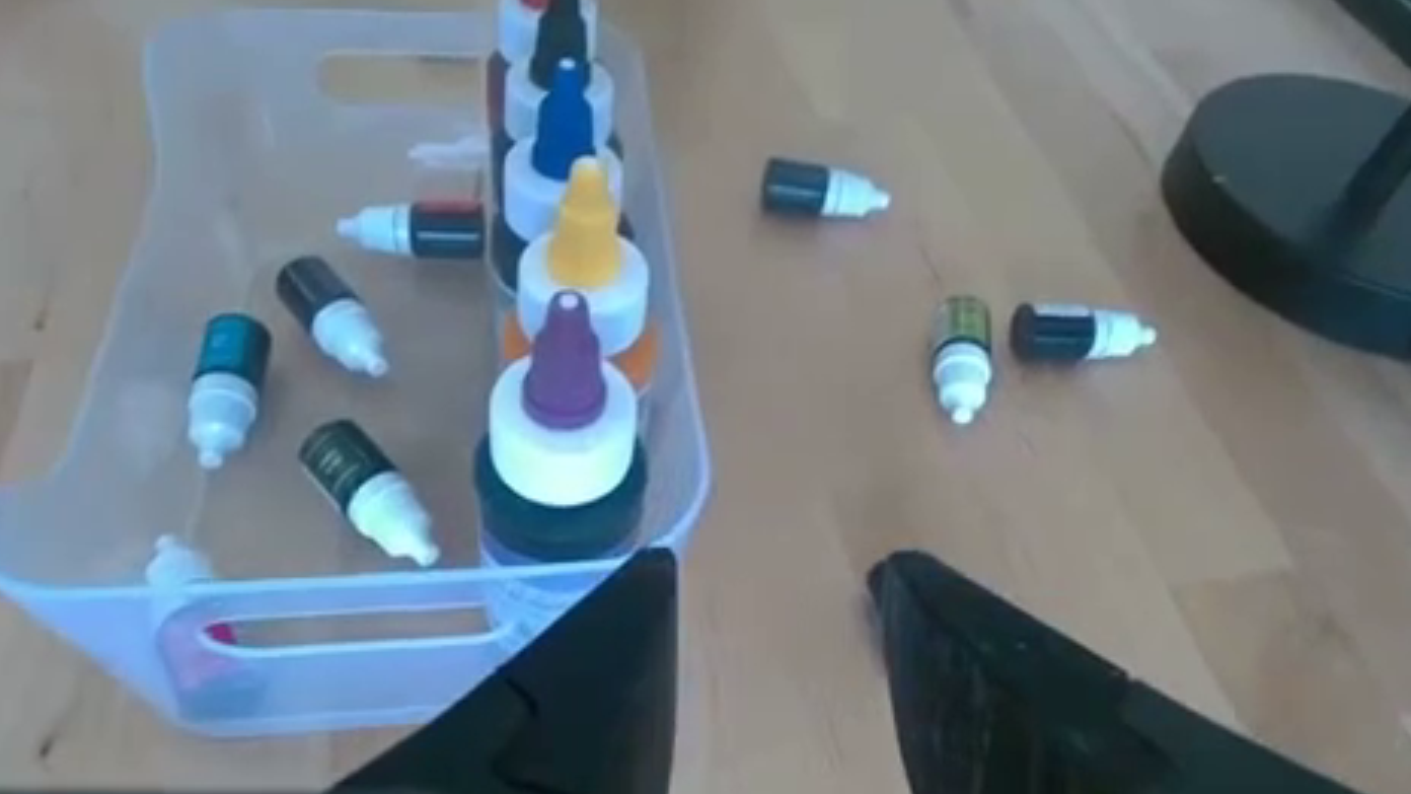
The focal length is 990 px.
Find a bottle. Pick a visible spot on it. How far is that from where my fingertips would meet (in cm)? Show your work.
Where the fingertips would meet: at (790, 615), depth ~ 10.9 cm
Bottle: at (235, 342), depth ~ 28.5 cm
Forward = object depth - fingertip depth = 28.5 - 10.9 = 17.6 cm
Right of the fingertips ~ -14.4 cm
Down from the fingertips ~ -4.9 cm
Total distance = sqrt(forward**2 + right**2 + down**2) = sqrt(17.6**2 + (-14.4)**2 + (-4.9)**2) = 23.3 cm
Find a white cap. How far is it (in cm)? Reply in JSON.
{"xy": [384, 506], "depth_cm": 25.6}
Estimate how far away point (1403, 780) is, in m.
0.258
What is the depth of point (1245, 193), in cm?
37.3
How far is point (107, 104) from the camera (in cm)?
38.2
